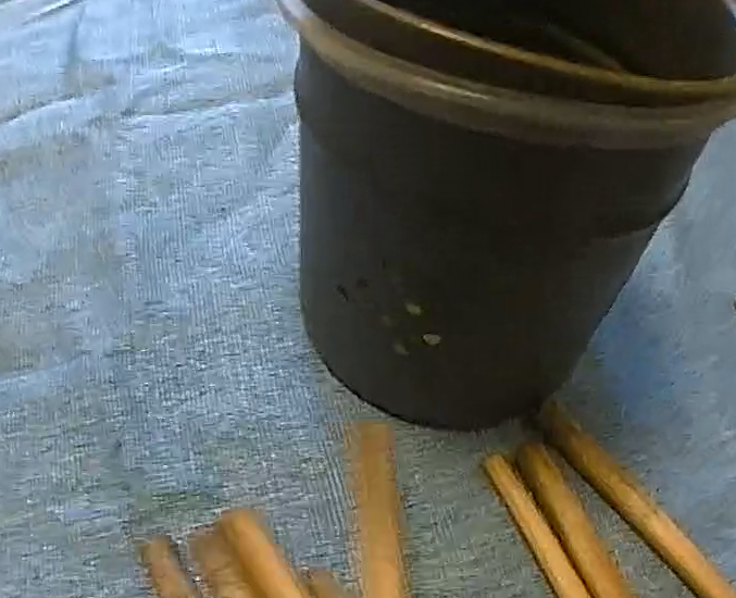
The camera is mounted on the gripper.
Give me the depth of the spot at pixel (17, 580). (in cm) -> 12.4 cm
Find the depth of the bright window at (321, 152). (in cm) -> Not found
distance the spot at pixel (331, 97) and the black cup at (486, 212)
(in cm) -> 2.9 cm
